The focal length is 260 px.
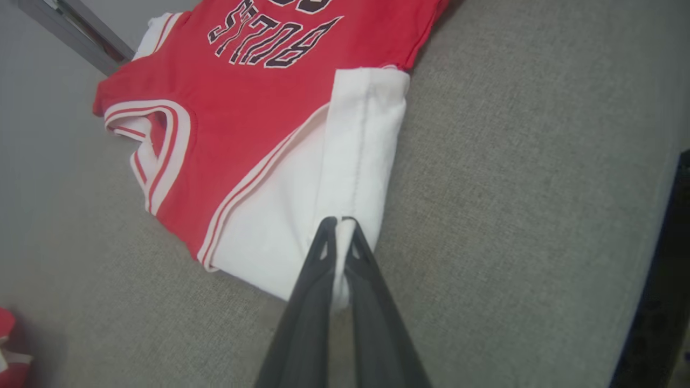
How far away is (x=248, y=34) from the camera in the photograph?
0.785 ft

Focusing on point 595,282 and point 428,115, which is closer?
point 595,282

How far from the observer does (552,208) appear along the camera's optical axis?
138 mm

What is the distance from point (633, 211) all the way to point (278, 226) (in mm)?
187

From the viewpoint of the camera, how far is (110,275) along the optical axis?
188 mm

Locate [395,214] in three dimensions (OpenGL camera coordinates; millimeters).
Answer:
(29, -5, -151)

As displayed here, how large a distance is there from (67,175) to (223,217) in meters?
0.273

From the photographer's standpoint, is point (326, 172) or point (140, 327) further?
point (140, 327)

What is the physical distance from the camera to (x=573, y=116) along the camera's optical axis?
0.498 feet

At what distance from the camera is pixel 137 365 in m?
0.155

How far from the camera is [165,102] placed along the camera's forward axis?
0.742ft

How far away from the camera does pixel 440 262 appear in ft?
0.456

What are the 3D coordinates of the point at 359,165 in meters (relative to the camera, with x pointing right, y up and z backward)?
(0.007, 0.018, -0.114)

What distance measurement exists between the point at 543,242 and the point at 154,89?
1.085ft

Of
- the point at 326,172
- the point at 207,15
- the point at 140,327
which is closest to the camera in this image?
the point at 326,172

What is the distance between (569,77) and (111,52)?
0.686 metres

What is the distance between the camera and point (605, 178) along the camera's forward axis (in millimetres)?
138
